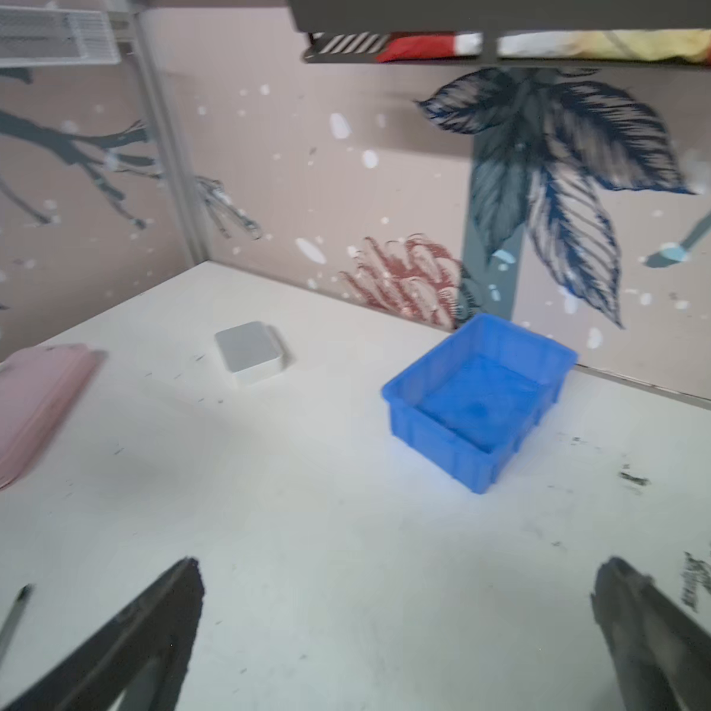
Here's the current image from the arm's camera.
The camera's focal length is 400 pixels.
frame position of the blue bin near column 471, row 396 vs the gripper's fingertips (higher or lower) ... higher
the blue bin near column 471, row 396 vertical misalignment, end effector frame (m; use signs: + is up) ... -0.171
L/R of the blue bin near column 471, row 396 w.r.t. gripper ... right
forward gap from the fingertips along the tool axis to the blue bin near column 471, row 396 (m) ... 0.347
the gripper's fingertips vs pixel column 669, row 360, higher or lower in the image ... lower
